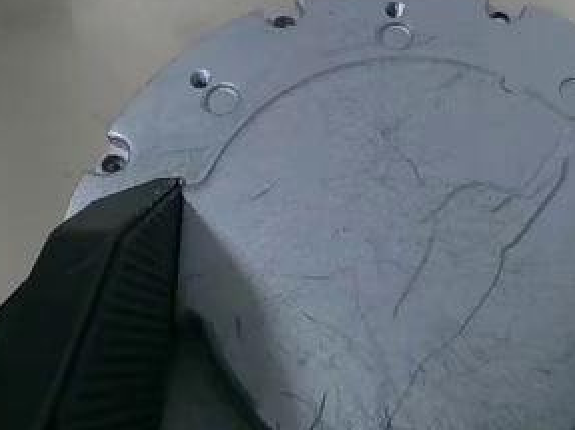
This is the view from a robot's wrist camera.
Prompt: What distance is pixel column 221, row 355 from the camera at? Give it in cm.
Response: about 9.1 cm

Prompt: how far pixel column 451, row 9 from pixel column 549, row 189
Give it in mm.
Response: about 30 mm

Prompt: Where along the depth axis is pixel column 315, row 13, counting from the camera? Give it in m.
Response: about 0.109 m

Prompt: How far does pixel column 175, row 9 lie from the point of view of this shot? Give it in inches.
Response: about 5.9 in

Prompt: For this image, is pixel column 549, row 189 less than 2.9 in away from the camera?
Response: no

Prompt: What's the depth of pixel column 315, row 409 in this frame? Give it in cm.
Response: about 8.8 cm

